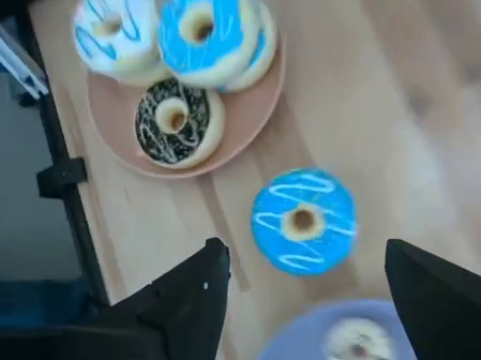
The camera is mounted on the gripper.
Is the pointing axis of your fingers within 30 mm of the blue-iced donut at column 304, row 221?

No.

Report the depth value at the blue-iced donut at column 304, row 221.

About 267 mm.

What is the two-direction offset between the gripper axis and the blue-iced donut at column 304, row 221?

11 mm to the right, then 59 mm down.

